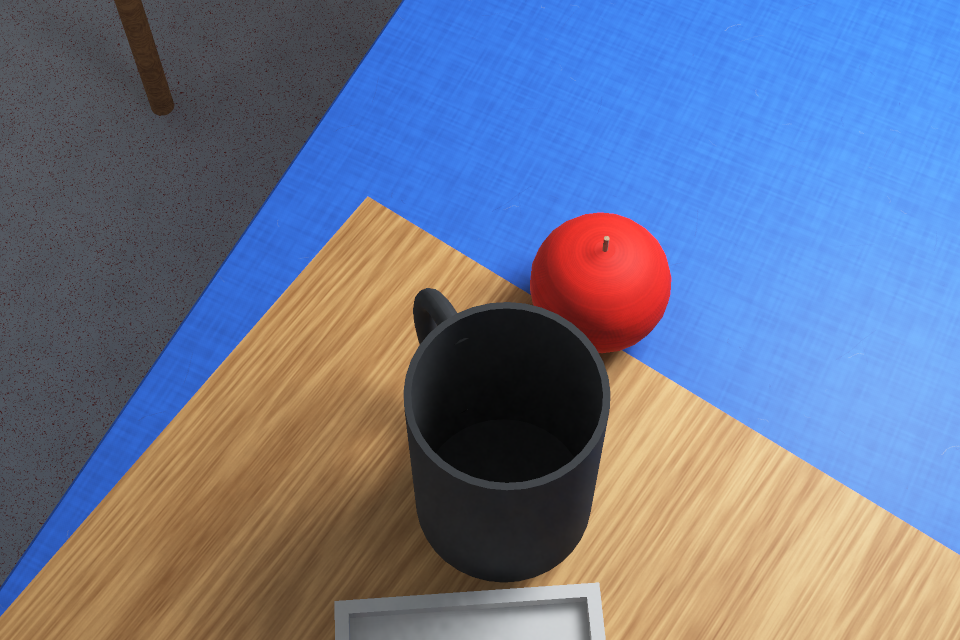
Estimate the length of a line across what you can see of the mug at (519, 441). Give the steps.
Physical span ≈ 7.7 cm
Edges: (407, 428), (601, 451)
Apparent span = √((601 − 407)² + (451 − 428)²) = 195 px
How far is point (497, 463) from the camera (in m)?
0.673
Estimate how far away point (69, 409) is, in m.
1.559
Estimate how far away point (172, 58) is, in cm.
178.1
